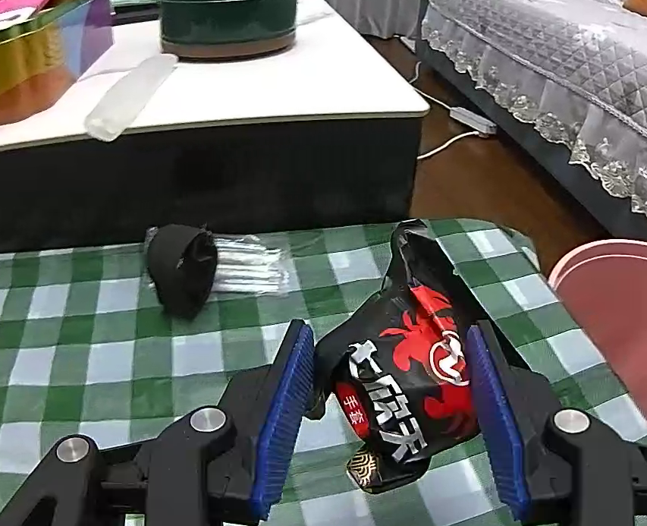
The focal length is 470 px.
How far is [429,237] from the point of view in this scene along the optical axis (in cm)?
14.1

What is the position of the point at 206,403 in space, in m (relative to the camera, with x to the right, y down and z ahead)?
(-0.067, 0.079, 0.250)

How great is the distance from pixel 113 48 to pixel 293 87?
10.63 inches

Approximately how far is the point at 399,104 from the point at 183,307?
0.205 metres

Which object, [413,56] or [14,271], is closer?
[14,271]

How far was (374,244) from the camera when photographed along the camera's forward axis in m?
0.356

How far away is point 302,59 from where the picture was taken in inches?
15.86

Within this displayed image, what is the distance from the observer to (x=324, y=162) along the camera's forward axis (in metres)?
0.328

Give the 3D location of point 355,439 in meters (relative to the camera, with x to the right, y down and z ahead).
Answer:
(0.014, 0.093, 0.235)

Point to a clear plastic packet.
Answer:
(252, 266)

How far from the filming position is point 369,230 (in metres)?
0.365

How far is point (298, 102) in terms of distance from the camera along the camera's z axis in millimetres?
317

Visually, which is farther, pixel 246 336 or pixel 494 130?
pixel 494 130

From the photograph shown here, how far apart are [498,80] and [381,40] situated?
1103 mm

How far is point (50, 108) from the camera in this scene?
315mm

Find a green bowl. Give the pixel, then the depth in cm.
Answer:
[230,20], 37.3 cm

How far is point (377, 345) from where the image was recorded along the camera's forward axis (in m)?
0.116

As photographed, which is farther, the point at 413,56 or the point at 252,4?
the point at 413,56

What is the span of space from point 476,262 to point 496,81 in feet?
3.182
